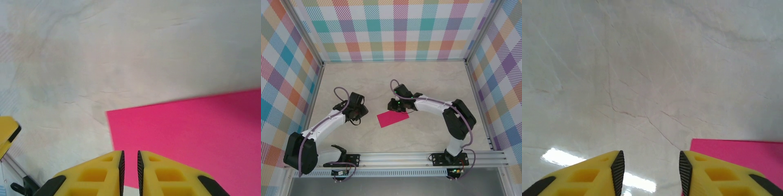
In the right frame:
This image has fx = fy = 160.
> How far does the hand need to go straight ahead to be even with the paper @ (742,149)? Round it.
roughly 10 cm
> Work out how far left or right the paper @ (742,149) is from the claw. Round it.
12 cm right
